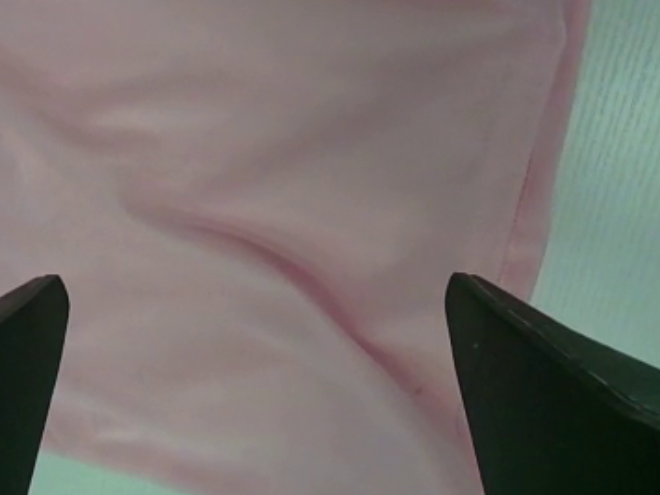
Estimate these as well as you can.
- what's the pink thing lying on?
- the pink cloth is lying on a pale greenish surface.
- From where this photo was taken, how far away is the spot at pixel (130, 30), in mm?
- 319 mm
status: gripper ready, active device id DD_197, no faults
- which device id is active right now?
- DD_197
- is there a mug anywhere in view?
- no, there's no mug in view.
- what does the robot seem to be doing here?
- handling or folding fabric
